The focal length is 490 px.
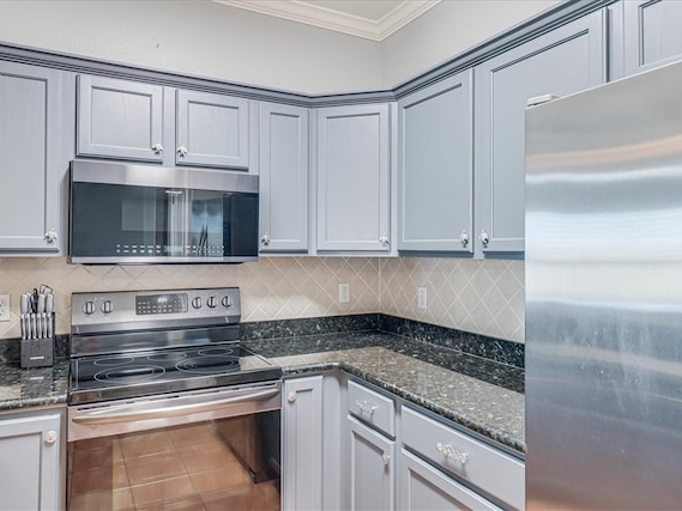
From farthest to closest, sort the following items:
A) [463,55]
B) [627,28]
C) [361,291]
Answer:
1. [361,291]
2. [463,55]
3. [627,28]

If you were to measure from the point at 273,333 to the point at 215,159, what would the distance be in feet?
3.22

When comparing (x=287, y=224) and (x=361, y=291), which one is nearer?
(x=287, y=224)

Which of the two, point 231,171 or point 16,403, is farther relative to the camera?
point 231,171

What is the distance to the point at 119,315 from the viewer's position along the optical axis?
2.25 metres

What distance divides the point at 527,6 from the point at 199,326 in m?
2.08

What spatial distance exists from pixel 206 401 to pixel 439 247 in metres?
1.12

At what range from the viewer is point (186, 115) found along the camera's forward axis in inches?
84.7

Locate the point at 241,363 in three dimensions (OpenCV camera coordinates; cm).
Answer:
(-43, 46, 209)

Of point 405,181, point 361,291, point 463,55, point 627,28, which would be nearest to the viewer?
point 627,28

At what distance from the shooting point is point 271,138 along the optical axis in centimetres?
234

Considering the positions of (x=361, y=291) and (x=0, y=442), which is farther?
(x=361, y=291)

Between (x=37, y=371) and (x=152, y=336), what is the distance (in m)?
0.50

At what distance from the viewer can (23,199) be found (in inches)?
73.5

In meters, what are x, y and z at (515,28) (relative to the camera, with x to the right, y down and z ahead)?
(0.60, -0.78, 1.69)

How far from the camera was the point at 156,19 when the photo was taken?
2.39 m

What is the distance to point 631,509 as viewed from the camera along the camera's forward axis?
845 mm

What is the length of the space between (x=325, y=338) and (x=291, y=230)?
0.67 metres

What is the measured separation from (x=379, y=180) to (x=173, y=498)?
162cm

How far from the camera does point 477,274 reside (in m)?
2.28

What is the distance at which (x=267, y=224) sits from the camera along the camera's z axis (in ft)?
7.68

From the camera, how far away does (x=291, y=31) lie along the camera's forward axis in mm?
2758

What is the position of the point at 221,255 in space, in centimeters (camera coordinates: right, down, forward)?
(-54, 0, 217)
